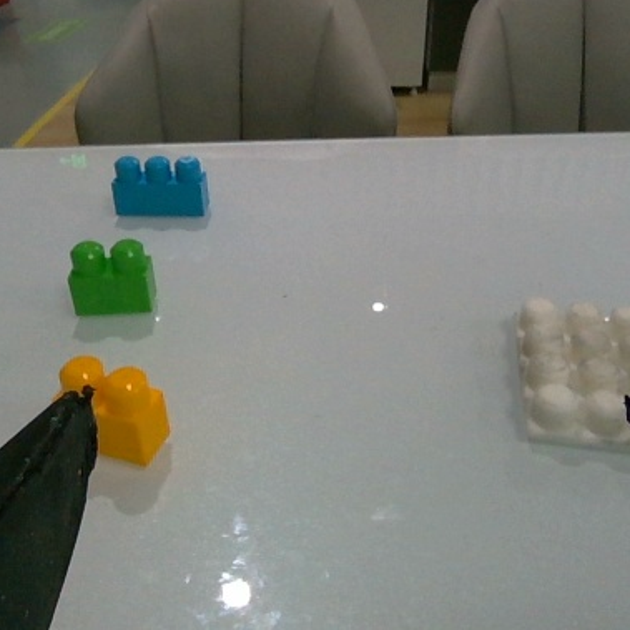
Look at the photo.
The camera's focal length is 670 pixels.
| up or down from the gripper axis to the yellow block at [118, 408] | down |
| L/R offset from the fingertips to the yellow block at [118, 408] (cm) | left: 10.8 |
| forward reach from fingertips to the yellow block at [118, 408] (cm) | 21.7 |
